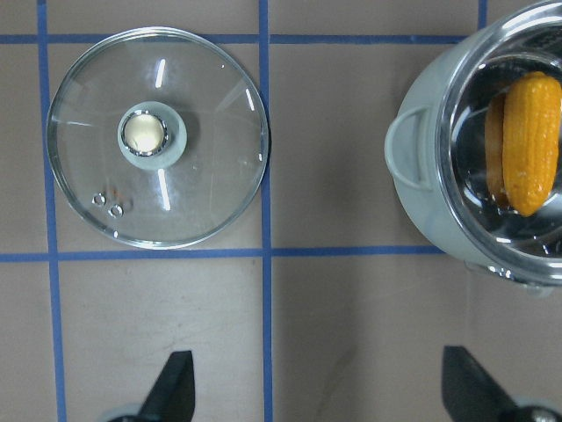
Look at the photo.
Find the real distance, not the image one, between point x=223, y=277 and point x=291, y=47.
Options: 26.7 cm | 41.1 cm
26.7 cm
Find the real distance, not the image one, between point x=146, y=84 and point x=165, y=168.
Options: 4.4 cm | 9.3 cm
9.3 cm
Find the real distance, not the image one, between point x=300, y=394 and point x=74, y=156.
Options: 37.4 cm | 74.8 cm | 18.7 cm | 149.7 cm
37.4 cm
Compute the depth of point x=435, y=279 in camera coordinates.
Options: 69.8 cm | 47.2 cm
47.2 cm
